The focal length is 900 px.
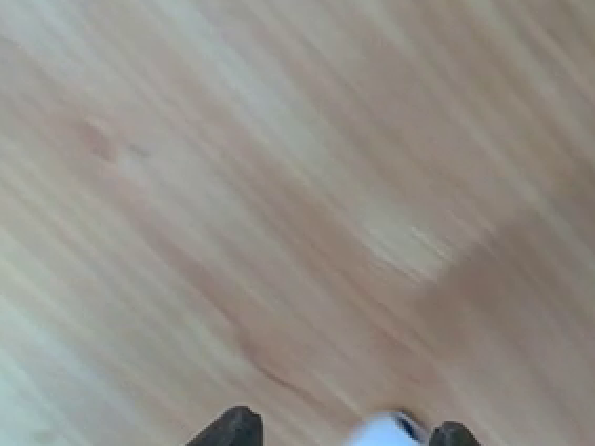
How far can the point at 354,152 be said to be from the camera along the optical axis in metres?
0.181

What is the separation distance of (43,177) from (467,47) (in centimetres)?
9.3

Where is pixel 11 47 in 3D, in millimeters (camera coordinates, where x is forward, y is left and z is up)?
(187, 55, 34)

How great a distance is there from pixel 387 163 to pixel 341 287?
0.100 ft

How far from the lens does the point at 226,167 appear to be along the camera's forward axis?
7.43 inches

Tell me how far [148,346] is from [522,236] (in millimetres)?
90

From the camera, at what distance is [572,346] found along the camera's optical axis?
7.45 inches

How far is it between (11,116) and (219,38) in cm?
4.9

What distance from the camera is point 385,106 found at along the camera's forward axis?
176mm

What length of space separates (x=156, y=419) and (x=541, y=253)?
4.03 inches

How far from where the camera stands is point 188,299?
204mm

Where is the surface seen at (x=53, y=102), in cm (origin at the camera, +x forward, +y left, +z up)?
(19.0, 4.8, 2.4)

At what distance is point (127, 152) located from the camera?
192 mm

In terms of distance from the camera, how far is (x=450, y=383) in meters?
0.199

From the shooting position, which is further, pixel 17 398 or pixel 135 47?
pixel 17 398

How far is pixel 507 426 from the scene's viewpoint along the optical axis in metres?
0.201

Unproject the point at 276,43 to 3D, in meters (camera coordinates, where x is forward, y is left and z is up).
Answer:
(0.175, 0.003, 0.033)

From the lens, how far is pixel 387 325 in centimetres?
19.6

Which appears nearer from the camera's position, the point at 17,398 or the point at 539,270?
the point at 539,270

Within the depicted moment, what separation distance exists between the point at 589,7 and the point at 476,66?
0.022m
